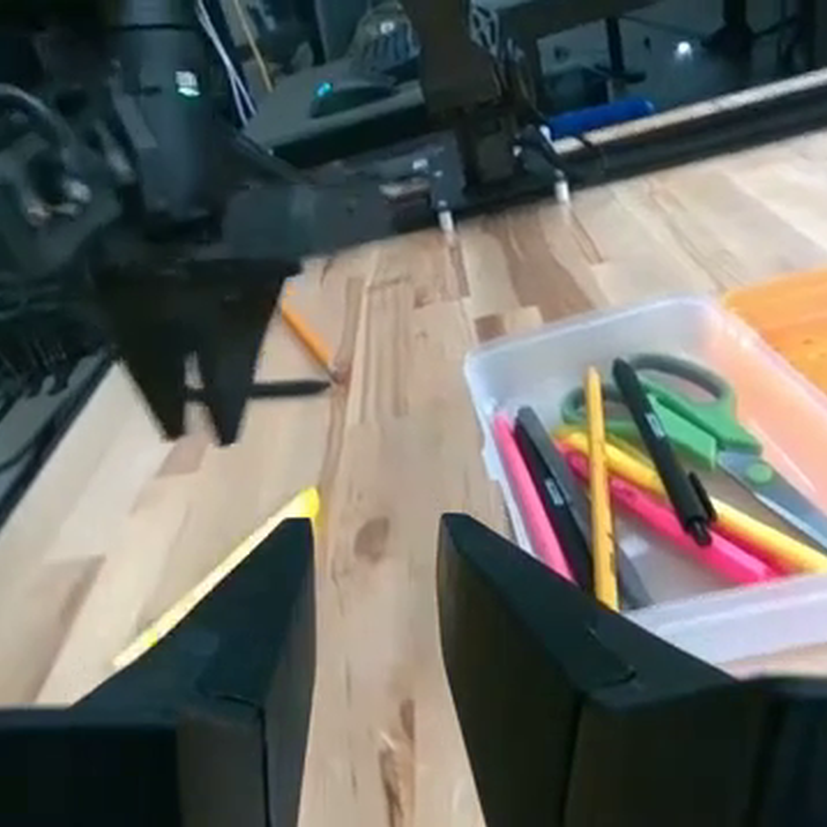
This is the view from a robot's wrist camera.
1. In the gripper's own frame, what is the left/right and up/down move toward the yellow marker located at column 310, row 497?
To line the gripper up with the yellow marker located at column 310, row 497 in its own frame, it should move 7 mm to the left and 126 mm down.
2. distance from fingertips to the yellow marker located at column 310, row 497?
The gap between the jaw tips and the yellow marker located at column 310, row 497 is about 294 mm.
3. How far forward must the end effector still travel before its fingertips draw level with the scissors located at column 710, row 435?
Moving straight along its axis, the tool tip reaches the level of the scissors located at column 710, row 435 after 220 mm.
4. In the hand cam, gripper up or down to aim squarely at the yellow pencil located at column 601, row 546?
To point right at the yellow pencil located at column 601, row 546, the image-frame shift for the gripper is down.
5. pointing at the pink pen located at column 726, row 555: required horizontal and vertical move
The alignment correction needed for the pink pen located at column 726, row 555 in the gripper's frame is 147 mm to the right and 90 mm down.
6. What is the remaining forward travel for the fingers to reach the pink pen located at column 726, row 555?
Projected onto the approach axis, the distance from the fingertips to the pink pen located at column 726, row 555 comes to 146 mm.
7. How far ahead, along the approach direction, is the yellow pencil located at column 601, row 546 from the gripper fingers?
The yellow pencil located at column 601, row 546 lies ahead of the gripper tips, along the gripper axis, by 164 mm.
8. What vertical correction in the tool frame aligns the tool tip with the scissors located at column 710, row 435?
In the gripper's own frame, the vertical correction needed to align with the scissors located at column 710, row 435 is 71 mm down.
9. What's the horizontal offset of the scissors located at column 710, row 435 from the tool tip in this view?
The TCP must translate sideways to align with the scissors located at column 710, row 435, by 174 mm to the right.
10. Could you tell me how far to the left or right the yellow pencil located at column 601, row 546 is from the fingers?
The lateral move that lines the hand up with the yellow pencil located at column 601, row 546 is 107 mm to the right.
